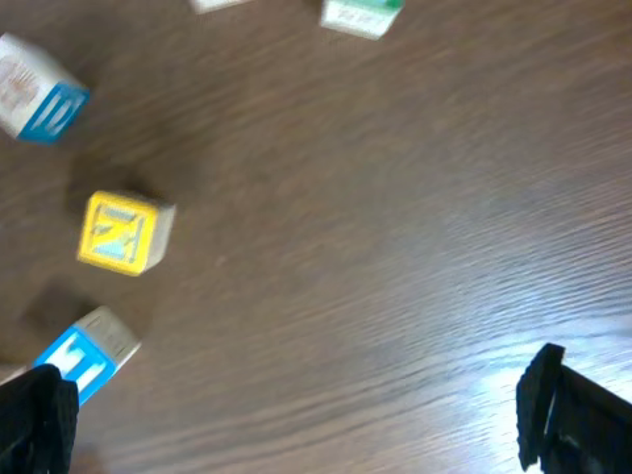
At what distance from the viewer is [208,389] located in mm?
227

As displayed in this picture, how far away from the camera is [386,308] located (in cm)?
22.5

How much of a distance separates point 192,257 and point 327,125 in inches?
3.74

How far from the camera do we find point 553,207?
222 mm

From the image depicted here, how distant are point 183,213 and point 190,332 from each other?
63 millimetres

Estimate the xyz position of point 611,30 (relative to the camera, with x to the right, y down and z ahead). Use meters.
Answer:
(0.137, -0.096, 0.212)

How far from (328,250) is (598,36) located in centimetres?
16.2

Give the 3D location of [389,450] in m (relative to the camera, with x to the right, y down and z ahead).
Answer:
(0.039, 0.117, 0.237)

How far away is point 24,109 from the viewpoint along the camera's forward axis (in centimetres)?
17.3

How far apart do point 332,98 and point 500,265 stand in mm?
119

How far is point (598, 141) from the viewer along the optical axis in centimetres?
21.8

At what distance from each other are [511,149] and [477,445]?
157mm

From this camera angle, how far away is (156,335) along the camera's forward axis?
22.1 centimetres

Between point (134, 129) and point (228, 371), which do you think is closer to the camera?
point (134, 129)

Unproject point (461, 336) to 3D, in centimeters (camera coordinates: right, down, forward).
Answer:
(7.5, 5.1, 22.9)

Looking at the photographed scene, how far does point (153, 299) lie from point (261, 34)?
14.4 cm

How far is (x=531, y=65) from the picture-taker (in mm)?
212

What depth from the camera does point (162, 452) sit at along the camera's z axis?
0.757ft

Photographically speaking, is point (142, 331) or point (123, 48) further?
point (142, 331)

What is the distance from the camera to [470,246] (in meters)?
0.22
